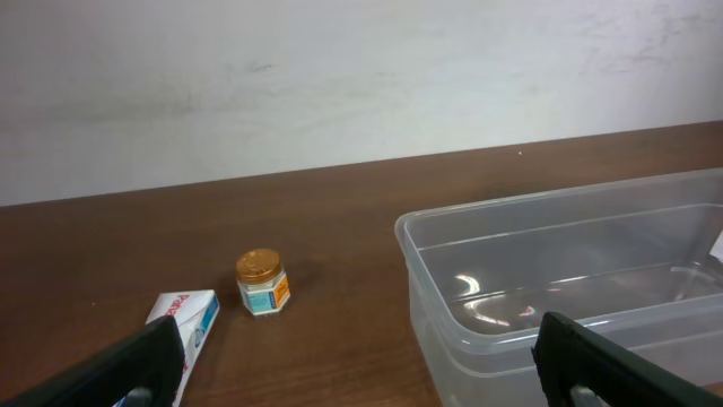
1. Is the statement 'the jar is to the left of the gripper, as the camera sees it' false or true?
True
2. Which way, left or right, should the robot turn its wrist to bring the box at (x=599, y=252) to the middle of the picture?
Right
